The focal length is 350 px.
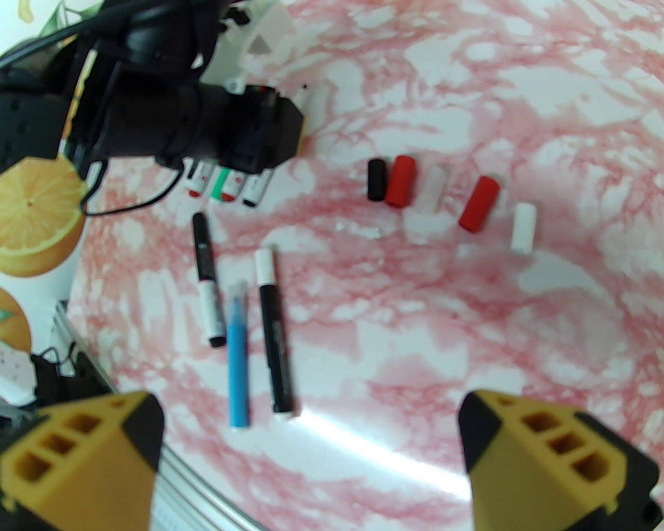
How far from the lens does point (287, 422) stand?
0.25 metres

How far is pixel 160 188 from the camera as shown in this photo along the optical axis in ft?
1.42

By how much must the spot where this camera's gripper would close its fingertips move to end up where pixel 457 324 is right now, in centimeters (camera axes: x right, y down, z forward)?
(9.3, 0.0, 11.9)

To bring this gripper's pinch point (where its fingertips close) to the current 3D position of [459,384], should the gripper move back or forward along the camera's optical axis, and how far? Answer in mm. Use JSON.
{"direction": "forward", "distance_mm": 107}

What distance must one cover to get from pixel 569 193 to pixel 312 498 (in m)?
0.30

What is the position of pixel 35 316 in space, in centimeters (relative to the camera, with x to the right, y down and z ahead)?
(-61.1, 14.7, 55.8)

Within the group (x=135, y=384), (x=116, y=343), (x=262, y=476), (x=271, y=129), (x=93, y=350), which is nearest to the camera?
(x=271, y=129)

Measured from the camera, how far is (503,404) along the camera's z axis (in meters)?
0.07

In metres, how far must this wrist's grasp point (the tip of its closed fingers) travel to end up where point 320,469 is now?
0.18

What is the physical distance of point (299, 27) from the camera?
0.38 m

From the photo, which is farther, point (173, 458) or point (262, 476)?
point (173, 458)

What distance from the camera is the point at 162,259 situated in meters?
0.39

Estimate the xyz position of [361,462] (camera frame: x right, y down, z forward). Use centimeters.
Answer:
(3.6, 15.5, 21.5)

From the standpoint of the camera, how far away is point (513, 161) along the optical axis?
0.21 meters

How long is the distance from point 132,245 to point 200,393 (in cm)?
24.5

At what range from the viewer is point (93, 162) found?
0.16 m

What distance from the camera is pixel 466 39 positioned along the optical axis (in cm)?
24.9

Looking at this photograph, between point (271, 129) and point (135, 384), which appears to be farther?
point (135, 384)

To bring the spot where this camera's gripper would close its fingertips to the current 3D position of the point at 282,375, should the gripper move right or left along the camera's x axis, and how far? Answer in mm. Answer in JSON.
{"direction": "left", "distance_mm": 25}

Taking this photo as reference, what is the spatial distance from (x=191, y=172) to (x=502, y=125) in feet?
1.06

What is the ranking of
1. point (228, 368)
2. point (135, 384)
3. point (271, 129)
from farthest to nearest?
point (135, 384) → point (228, 368) → point (271, 129)

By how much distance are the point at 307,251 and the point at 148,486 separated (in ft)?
0.74

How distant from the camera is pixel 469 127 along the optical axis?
234 millimetres

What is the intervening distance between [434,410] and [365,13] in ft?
1.30

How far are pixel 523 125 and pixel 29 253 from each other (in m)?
0.82

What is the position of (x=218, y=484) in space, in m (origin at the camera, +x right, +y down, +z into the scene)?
(-0.093, 0.233, 0.272)
